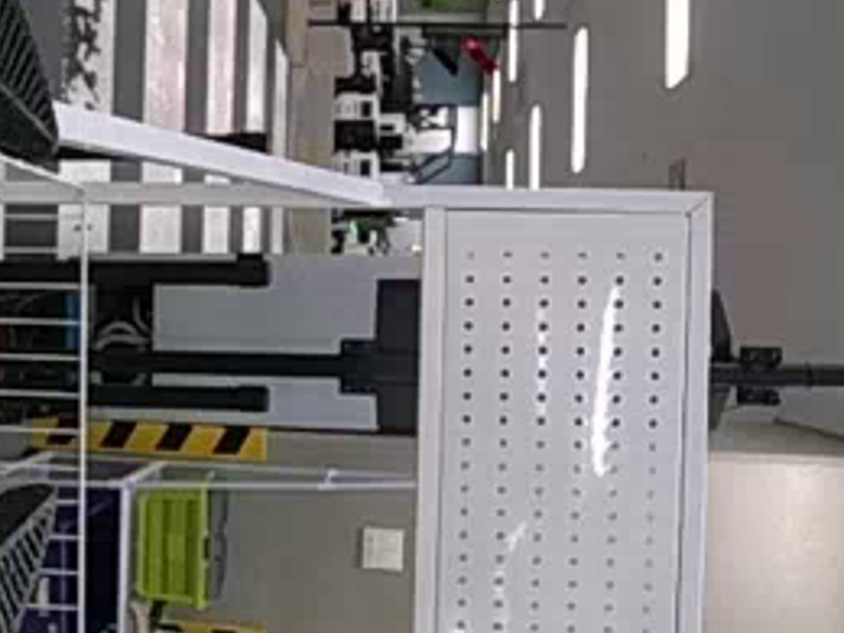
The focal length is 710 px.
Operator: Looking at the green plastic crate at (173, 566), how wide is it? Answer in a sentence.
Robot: That'd be about 0.183m.
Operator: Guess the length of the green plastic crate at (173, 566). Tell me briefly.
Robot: Somewhere around 0.285m.
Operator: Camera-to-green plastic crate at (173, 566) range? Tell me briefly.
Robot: 1.896m or so.
